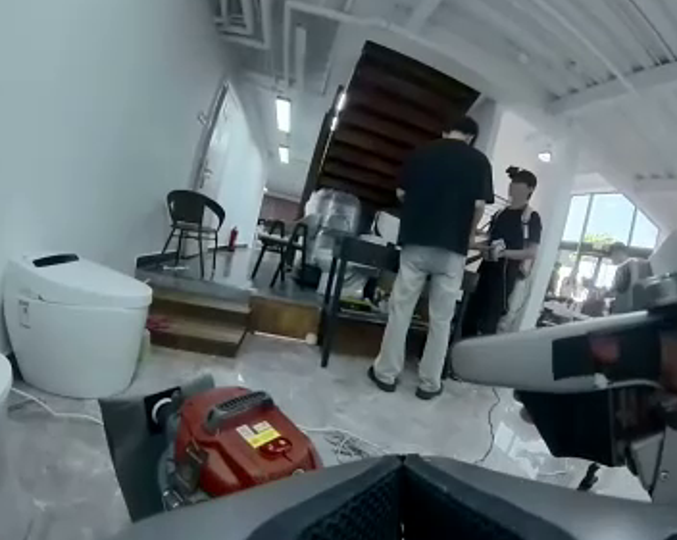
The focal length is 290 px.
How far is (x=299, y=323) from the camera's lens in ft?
7.48

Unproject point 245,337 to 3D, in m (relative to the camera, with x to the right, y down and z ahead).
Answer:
(-0.703, 0.484, 2.137)

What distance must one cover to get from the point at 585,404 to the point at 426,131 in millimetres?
3751

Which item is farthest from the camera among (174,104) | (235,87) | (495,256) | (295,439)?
(235,87)

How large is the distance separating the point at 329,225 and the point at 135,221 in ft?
6.14

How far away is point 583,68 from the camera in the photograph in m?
1.77

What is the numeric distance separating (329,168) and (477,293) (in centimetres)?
267.3

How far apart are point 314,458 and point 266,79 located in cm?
419.8

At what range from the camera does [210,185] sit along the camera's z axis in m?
3.75

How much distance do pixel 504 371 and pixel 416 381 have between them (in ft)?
6.48

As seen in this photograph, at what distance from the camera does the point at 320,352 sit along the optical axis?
2.13 metres

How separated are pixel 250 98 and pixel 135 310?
412.2cm

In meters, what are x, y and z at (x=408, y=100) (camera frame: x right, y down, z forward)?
(0.702, -1.893, 2.996)

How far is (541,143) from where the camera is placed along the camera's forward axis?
2907mm

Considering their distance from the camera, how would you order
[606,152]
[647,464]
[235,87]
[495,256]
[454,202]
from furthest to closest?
1. [235,87]
2. [606,152]
3. [495,256]
4. [454,202]
5. [647,464]

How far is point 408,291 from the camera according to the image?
1651mm

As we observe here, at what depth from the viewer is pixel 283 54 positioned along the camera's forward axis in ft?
9.19

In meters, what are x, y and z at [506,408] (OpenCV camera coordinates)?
(1.135, 0.941, 1.628)

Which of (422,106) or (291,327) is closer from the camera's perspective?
(291,327)

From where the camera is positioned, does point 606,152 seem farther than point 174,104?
Yes

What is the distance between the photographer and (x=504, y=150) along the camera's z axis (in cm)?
299.6

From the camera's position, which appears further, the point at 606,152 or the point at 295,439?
the point at 606,152

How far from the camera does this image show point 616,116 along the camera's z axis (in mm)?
2019
